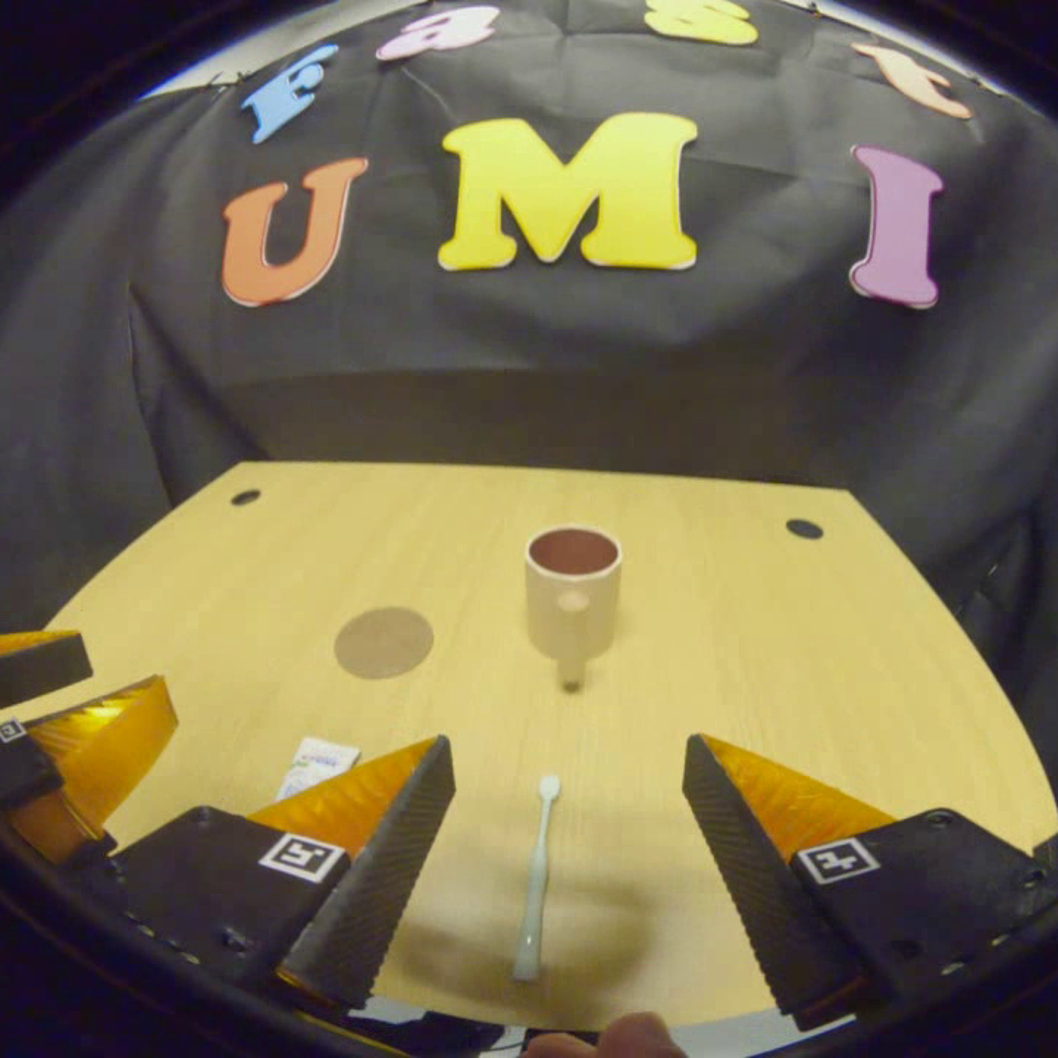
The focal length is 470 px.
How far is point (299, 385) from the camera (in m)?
0.645
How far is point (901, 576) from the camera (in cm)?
49.2
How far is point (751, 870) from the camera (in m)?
0.076
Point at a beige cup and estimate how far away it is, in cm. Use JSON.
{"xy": [570, 556], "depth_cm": 41.4}
